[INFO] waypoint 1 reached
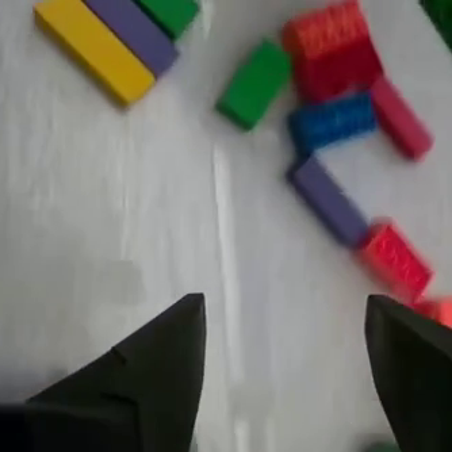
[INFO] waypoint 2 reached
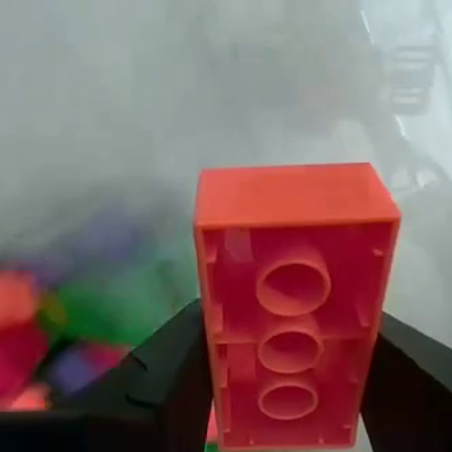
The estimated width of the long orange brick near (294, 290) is 0.031 m.
